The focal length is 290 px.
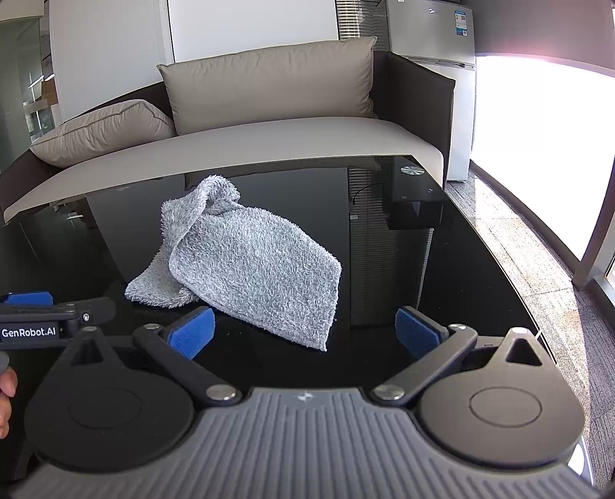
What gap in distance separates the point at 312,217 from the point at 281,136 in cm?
62.1

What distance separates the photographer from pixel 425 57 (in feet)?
3.664

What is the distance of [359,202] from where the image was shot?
0.354 meters

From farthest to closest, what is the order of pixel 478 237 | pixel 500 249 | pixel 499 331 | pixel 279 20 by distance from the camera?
pixel 279 20, pixel 500 249, pixel 478 237, pixel 499 331

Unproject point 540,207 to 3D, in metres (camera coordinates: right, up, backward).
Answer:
(1.109, 0.167, -1.003)

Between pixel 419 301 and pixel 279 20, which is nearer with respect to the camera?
pixel 419 301

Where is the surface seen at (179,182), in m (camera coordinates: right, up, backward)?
(-0.237, 0.114, -0.492)

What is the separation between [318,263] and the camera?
25.0 centimetres

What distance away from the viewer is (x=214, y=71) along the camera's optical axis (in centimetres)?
104.3

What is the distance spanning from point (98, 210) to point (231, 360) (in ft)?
1.550

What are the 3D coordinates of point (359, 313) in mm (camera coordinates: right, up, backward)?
(41, -53, -210)

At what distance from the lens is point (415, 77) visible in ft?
2.606

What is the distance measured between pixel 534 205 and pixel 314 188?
128.2cm

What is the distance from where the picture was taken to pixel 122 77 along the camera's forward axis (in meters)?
1.255

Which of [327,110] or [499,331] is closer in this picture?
[499,331]

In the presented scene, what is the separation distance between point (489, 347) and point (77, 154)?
171.7cm

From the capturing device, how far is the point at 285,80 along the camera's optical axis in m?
1.043

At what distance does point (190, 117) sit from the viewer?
1152 mm

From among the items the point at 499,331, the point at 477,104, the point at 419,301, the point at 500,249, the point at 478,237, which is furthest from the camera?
the point at 477,104

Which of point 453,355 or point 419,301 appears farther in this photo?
point 419,301

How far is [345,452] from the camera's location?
42 millimetres

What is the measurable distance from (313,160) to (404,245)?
0.918 ft

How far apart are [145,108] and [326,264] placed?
123.9 cm
